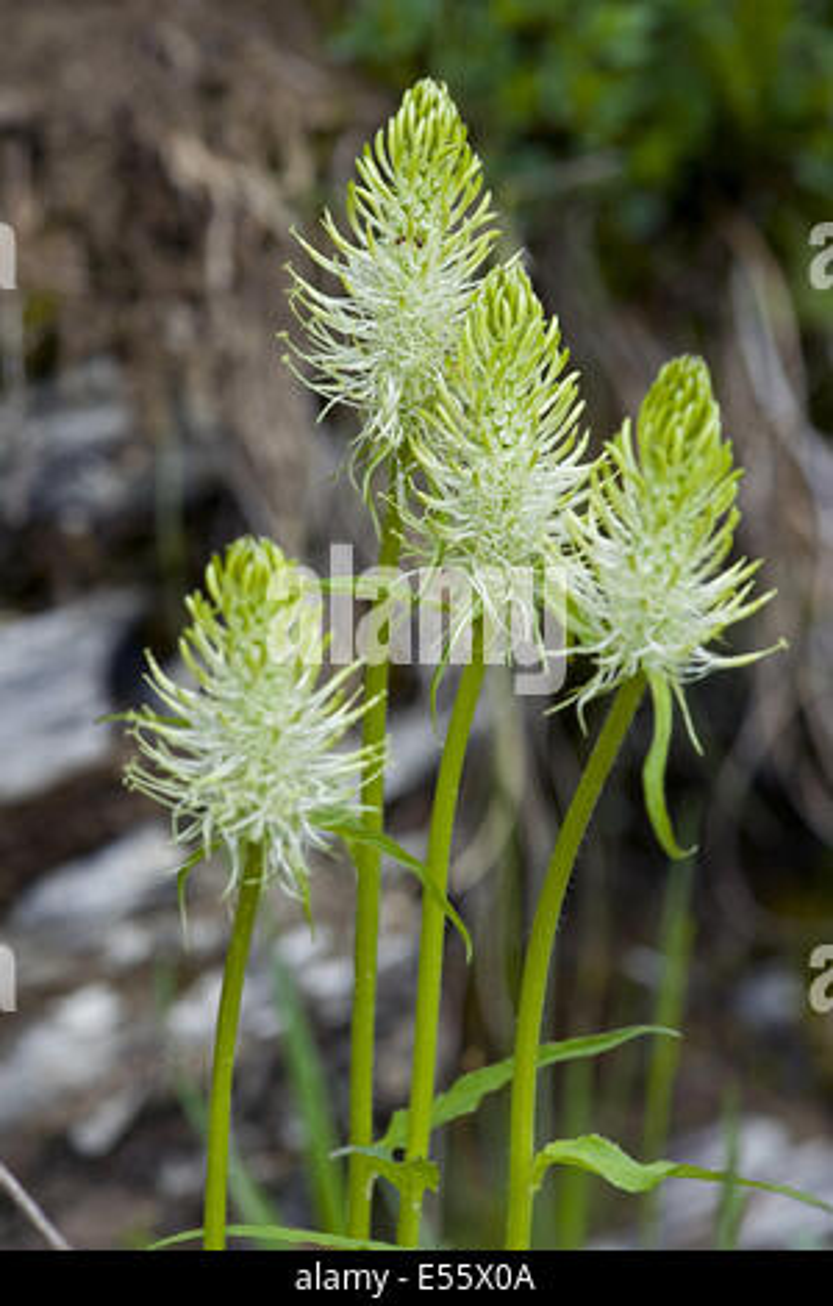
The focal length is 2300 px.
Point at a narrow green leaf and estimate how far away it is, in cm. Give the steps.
Pixel: (503, 1073)
Edges: (381, 1140), (670, 1029)
Apparent span = sqrt((670 - 381)^2 + (1140 - 1029)^2) = 310 px
True span: about 4.3 cm
Depth = focal length * true span / apparent span = 2300 * 4.3 / 310 = 31.9 cm
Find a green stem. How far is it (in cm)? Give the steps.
Pixel: (370, 910)
Edges: (354, 1237), (392, 470)
Apparent span = sqrt((392 - 354)^2 + (1237 - 470)^2) = 768 px
True span: about 10.3 cm
Depth = focal length * true span / apparent span = 2300 * 10.3 / 768 = 30.8 cm
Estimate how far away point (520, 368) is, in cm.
28.7
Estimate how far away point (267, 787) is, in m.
0.29
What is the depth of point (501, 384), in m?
0.29
